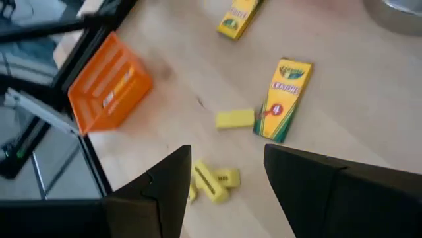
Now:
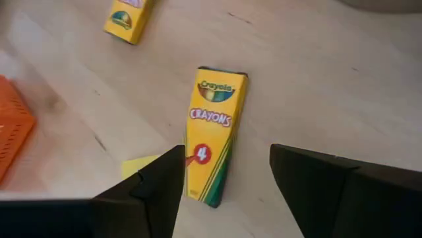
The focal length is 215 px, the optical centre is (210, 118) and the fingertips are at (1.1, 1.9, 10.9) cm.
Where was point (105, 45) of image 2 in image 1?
[214, 40]
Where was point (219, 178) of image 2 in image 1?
[285, 126]
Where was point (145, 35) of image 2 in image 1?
[243, 35]
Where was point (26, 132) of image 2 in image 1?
[143, 93]
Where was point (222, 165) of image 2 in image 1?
[288, 117]
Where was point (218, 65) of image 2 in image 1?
[294, 57]
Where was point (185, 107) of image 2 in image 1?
[268, 81]
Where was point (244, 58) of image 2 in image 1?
[312, 54]
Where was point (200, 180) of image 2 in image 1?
[272, 126]
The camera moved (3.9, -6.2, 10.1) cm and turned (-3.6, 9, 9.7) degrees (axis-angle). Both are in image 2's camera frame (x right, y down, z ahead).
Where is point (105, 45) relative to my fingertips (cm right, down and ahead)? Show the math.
In image 1: (214, 40)
Lens distortion: small
Corrected for the turn = (214, 40) rotated by (3.6, -9, -9.7) degrees = (165, 26)
Parallax in x = 165 − 105 = 60 px
Pixels from centre = 165 − 210 = -45 px
Depth = (focal length × move right − pixels from centre × move ahead) ÷ parallax = (215 × 3.9 − (-45) × 10.1) ÷ 60 = (838.5 − (-454.5)) ÷ 60 = 1293 ÷ 60 = 21.6 cm
Right of the camera = (x − centre x) × depth ÷ focal length = (105 − 210) × 21.6 ÷ 215 = -10.5 cm
Down from the camera = (y − centre y) × depth ÷ focal length = (45 − 118) × 21.6 ÷ 215 = -7.3 cm
From the fingertips = (right, down, depth) − fingertips = (-10.5, -7.3, 21.6) − (1.1, 1.9, 10.9) = (-11.6, -9.2, 10.7) cm
Between the fingers? no
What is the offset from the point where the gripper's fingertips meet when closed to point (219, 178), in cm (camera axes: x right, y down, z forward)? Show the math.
In image 1: (285, 126)
Lens distortion: small
Corrected for the turn = (285, 126) rotated by (3.6, -9, -9.7) degrees = (248, 103)
Parallax in y = 103 − 178 = -75 px
Pixels from centre = 103 − 118 = -15 px
Depth = (focal length × move down − pixels from centre × move ahead) ÷ parallax = (215 × (-6.2) − (-15) × 10.1) ÷ (-75) = (-1333 − (-151.5)) ÷ (-75) = -1181.5 ÷ (-75) = 15.8 cm
Right of the camera = (x − centre x) × depth ÷ focal length = (219 − 210) × 15.8 ÷ 215 = 0.7 cm
Down from the camera = (y − centre y) × depth ÷ focal length = (178 − 118) × 15.8 ÷ 215 = 4.4 cm
From the fingertips = (right, down, depth) − fingertips = (0.7, 4.4, 15.8) − (1.1, 1.9, 10.9) = (-0.4, 2.5, 4.9) cm
Between the fingers? no
